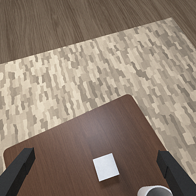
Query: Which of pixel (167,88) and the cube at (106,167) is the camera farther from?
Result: Pixel (167,88).
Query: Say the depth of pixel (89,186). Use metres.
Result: 0.430 metres.
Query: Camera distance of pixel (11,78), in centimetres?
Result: 57.6 centimetres.
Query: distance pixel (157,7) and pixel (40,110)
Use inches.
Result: 70.3 inches.
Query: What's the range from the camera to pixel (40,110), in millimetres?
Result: 523 millimetres.
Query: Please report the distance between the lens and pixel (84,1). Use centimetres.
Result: 182.8 centimetres.
